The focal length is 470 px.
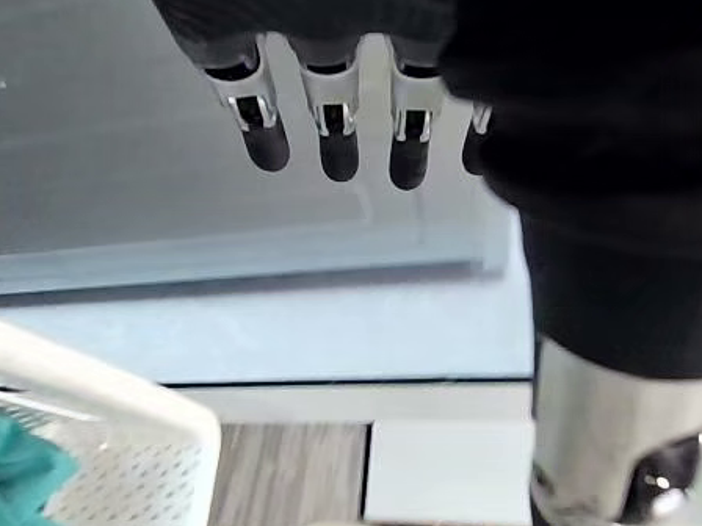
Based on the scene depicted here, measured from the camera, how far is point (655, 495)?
0.09 m

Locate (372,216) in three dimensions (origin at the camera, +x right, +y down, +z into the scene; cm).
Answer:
(1.7, -3.8, 38.5)

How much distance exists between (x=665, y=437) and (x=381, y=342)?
0.41 meters

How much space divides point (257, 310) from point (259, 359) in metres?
0.06

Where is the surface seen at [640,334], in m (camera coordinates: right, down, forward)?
(0.041, 0.010, 0.066)

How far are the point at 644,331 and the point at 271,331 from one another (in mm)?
482

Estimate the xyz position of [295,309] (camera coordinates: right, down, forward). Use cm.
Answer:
(-6.2, 5.1, 52.7)

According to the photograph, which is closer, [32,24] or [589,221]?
[589,221]

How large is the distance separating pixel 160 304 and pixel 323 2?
1.865 ft

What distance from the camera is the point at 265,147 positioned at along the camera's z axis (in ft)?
0.50

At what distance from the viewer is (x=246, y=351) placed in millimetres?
520

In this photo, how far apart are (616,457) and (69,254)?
523 mm

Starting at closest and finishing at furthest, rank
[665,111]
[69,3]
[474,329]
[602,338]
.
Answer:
1. [665,111]
2. [602,338]
3. [69,3]
4. [474,329]

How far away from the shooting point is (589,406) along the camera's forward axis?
0.08 m

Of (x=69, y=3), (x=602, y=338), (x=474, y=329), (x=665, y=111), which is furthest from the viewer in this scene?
(x=474, y=329)

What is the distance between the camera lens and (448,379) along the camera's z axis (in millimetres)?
456

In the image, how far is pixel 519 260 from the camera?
16.02 inches

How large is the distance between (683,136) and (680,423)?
0.191ft

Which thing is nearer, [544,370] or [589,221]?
[589,221]

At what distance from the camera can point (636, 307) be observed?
2.44 inches

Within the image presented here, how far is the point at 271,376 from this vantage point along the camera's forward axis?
1.638ft

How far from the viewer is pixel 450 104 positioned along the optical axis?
28.6 cm

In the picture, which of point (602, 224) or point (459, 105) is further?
point (459, 105)
